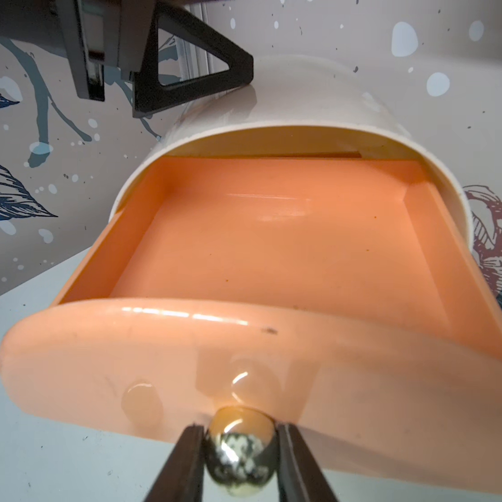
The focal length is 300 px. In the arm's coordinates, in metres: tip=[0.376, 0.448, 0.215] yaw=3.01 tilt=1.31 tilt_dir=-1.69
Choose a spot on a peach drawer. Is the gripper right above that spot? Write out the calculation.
Peach drawer: pixel (270, 243)
Spot straight below the gripper: (238, 439)
Error right in the image ≈ 0.017 m
Error up in the image ≈ 0.101 m
Image right, in the arm's axes = (cos(yaw), sin(yaw)) = (cos(3.01), sin(3.01)) = (-0.991, 0.131)
Image up, in the arm's axes = (-sin(yaw), cos(yaw)) = (-0.131, -0.991)
Move = error right × image right + error up × image up = 0.017 × (-0.991, 0.131) + 0.101 × (-0.131, -0.991) = (-0.030, -0.098) m
Goal = tip + move = (0.376, 0.448) + (-0.030, -0.098) = (0.346, 0.350) m
Length of the move = √((-0.030)² + (-0.098)²) = 0.102 m
Lined up (within 0.02 m)? 0.102 ≥ 0.02, so no
